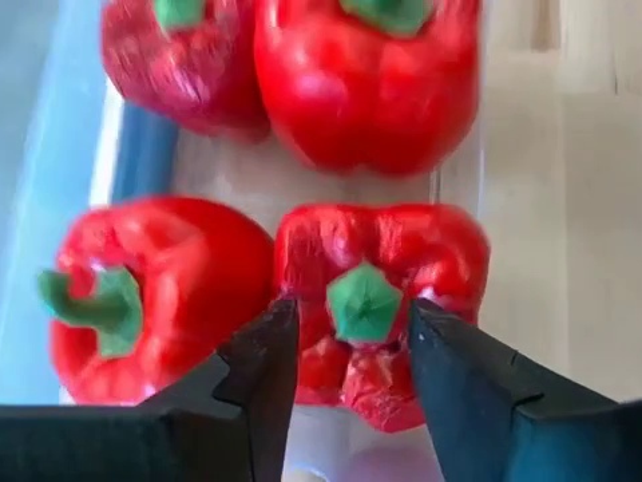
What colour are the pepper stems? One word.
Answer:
Green
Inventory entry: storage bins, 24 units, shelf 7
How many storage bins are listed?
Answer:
The entry lists 24 units of storage bins.
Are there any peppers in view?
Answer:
Yes, there are.
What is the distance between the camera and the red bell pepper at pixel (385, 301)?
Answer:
around 10.6 centimeters
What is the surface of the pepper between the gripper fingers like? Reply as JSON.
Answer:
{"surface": "shiny and wrinkled"}
